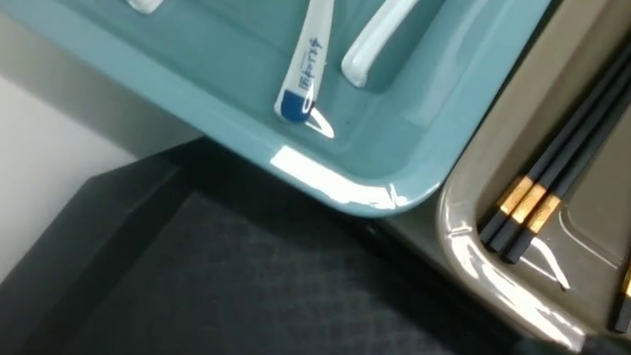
From this vantage point, how far off is the tray at pixel (239,341), in cm? Round it. Answer in a sentence.

The tray at pixel (239,341) sits 37 centimeters from the camera.

Is the point at (396,337) in excess of 20 centimeters from the lens?

yes

Work out how far the point at (155,313) is from the camera's viewpoint. [cm] Round it. Answer in a sentence.

The point at (155,313) sits 37 centimeters from the camera.

Along the viewing direction, how far away is the point at (279,27), in cm? Round it. Answer in a sentence.

The point at (279,27) is at a depth of 39 centimeters.

Say the depth of the point at (387,11). [cm] Round it. Answer in a sentence.

The camera sees the point at (387,11) at a depth of 39 centimeters.

the depth at the point at (422,303), in cm? Round it. Answer in a sentence.

The picture puts the point at (422,303) at a depth of 38 centimeters.

Depth of the point at (381,242) from the viewer, in cm? Round it. Answer in a sentence.

In this image, the depth of the point at (381,242) is roughly 38 centimeters.

If I'm looking through this camera, how far away is the point at (223,135), in cm? Round it. Answer in a sentence.

Relative to the camera, the point at (223,135) sits at a depth of 30 centimeters.

